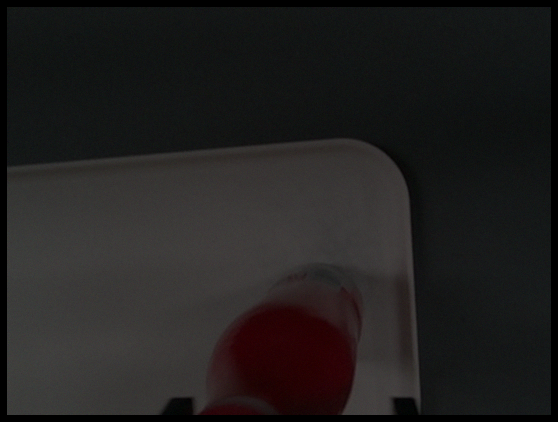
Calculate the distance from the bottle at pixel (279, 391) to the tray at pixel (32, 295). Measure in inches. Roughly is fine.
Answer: 8 inches.
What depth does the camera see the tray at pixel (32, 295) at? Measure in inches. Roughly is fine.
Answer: 12 inches.
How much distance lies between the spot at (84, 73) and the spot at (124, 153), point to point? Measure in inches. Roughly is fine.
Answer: 2 inches.
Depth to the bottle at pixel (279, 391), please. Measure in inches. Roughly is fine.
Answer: 6 inches.
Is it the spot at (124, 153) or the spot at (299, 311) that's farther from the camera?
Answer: The spot at (124, 153).
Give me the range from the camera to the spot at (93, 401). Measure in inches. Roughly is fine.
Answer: 12 inches.
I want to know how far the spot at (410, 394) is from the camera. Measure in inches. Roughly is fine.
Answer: 11 inches.
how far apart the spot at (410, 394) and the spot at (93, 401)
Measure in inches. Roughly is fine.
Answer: 7 inches.
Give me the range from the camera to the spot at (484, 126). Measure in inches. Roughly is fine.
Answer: 11 inches.
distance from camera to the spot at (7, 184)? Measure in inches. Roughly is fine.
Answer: 12 inches.
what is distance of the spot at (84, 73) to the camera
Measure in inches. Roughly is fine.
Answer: 12 inches.
